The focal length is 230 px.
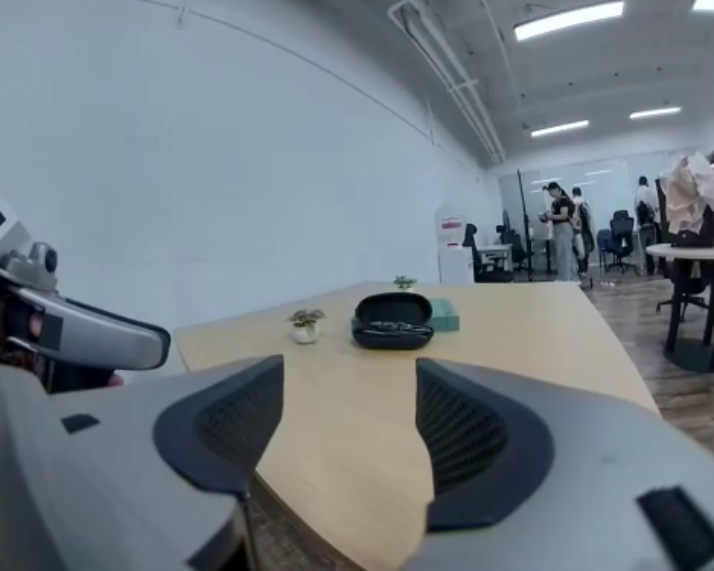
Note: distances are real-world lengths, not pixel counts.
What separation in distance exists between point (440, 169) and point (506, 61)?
166.0 centimetres

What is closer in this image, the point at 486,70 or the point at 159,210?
the point at 159,210

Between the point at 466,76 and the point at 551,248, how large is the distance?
4169mm

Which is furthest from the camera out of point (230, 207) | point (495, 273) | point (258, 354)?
point (495, 273)

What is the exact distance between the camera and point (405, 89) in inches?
77.46

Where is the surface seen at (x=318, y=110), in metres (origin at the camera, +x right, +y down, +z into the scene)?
(-0.222, -1.033, 1.108)

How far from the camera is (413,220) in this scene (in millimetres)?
1955

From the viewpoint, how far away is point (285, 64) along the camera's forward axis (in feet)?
2.943

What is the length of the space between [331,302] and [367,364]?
1.716 ft

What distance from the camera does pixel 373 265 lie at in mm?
1522

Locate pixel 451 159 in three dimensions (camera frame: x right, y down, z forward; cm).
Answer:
(142.6, -181.9, 293.3)

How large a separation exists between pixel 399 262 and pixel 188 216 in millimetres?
1442

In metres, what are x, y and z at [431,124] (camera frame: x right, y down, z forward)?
(1.005, -2.055, 2.454)

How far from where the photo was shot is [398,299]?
1.771ft

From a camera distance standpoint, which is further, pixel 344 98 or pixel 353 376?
pixel 344 98

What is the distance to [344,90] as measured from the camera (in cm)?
126.4

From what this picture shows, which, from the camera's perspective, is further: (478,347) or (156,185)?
(156,185)

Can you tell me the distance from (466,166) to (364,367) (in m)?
4.360

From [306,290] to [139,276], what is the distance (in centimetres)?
71.0

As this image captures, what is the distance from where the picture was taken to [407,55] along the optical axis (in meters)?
2.030

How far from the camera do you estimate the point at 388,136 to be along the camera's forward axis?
1.675m

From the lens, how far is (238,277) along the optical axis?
85.4 centimetres

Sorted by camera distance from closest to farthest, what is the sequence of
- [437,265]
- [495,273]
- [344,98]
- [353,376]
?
1. [353,376]
2. [344,98]
3. [437,265]
4. [495,273]
